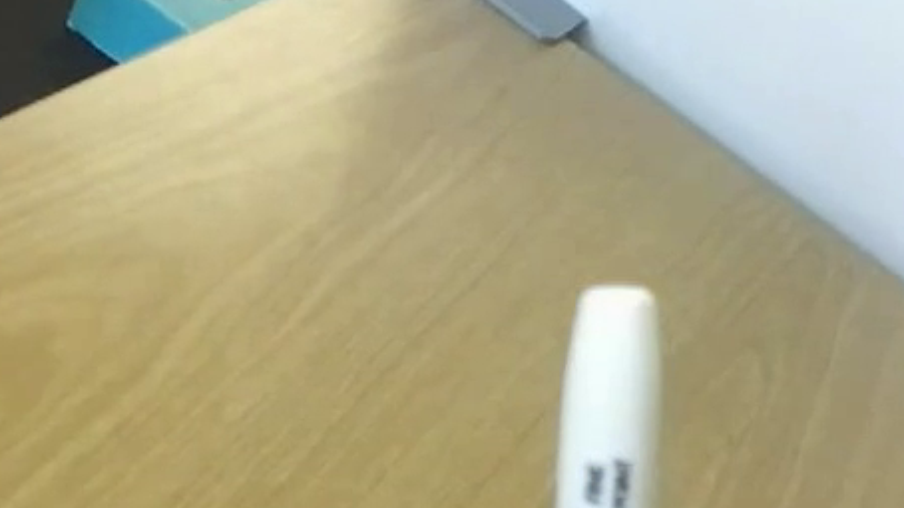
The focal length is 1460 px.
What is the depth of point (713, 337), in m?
0.708
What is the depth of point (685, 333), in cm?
69.9
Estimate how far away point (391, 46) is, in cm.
75.8
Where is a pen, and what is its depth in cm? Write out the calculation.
Position in the image: (608, 421)
Edge pixels: (555, 466), (655, 472)
Apparent span = √((655 − 555)² + (472 − 466)²) = 100 px
Physical span ≈ 1.1 cm
Distance = focal length × physical span / apparent span = 1460 × 1.1 / 100 = 16.1 cm
